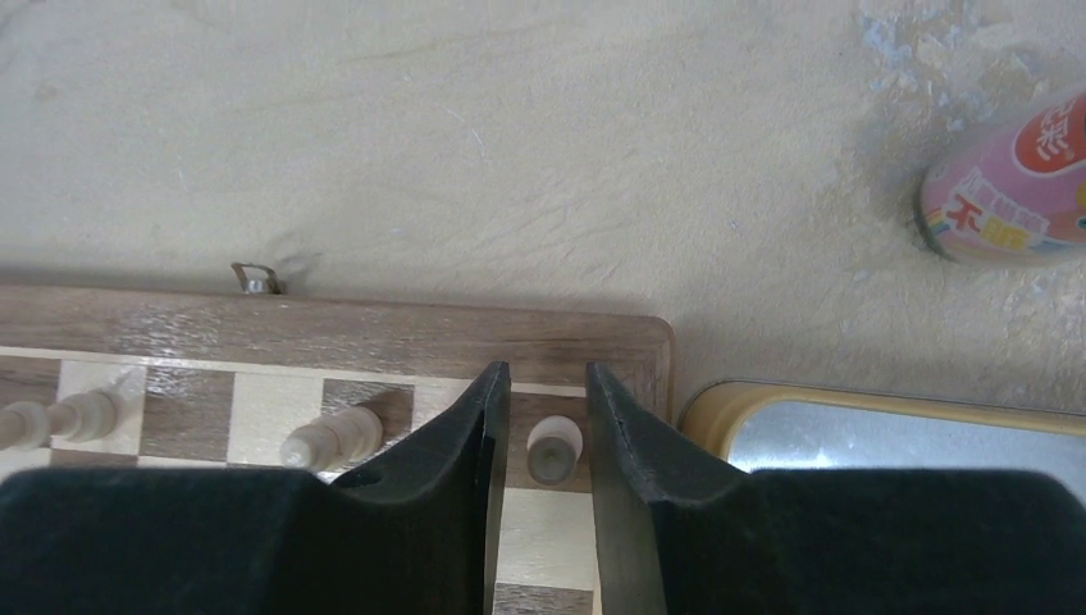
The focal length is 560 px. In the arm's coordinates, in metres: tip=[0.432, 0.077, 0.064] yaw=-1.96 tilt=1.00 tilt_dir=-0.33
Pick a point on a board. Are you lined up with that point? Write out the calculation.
Board: pixel (224, 365)
Where the gripper would land if lowered vertically: (555, 373)
Error right in the picture ≈ -0.111 m
Error up in the picture ≈ 0.001 m
Picture right, in the arm's axes = (cos(yaw), sin(yaw)) = (cos(-1.96), sin(-1.96)) = (-0.379, -0.925)
Picture up, in the arm's axes = (-sin(yaw), cos(yaw)) = (0.925, -0.379)
Move = error right · picture right + error up · picture up = -0.111 · (-0.379, -0.925) + 0.001 · (0.925, -0.379) = (0.043, 0.102) m
Goal = tip + move = (0.432, 0.077) + (0.043, 0.102) = (0.475, 0.179) m
Distance to move = √(0.043² + 0.102²) = 0.111 m
Lined up (within 0.02 m)? 0.111 ≥ 0.02, so no
